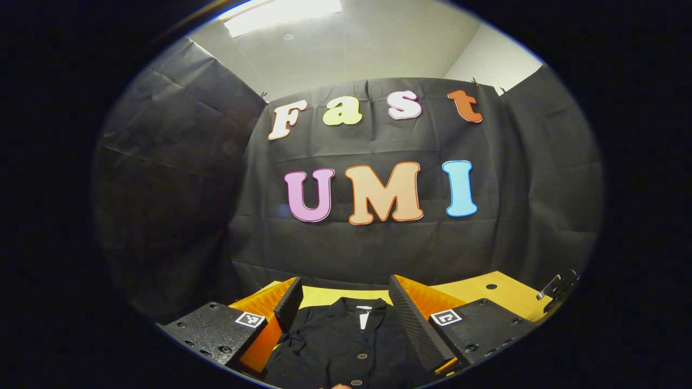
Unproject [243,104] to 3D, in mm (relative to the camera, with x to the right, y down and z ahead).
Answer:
(-655, -668, 794)

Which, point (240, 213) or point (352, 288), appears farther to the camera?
point (240, 213)

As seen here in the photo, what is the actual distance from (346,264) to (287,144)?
812mm

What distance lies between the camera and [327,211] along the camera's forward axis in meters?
0.792

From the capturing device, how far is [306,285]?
2.524ft

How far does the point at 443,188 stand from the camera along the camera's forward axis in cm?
66.4

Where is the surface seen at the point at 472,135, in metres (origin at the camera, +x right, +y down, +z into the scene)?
(0.634, -0.349, 0.633)

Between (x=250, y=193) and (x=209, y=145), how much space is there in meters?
0.422

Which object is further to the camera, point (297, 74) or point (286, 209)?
point (297, 74)

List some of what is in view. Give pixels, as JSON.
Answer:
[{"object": "garment", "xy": [340, 340]}, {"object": "table", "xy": [481, 294]}]

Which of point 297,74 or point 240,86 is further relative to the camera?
point 297,74

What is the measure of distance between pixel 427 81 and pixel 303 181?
1.017 m

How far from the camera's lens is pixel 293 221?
828mm

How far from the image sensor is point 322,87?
93.8 centimetres

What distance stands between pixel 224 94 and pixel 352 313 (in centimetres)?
128.4

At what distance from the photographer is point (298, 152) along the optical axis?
0.899 m

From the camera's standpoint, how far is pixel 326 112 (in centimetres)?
89.1

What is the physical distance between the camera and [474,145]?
2.060 feet
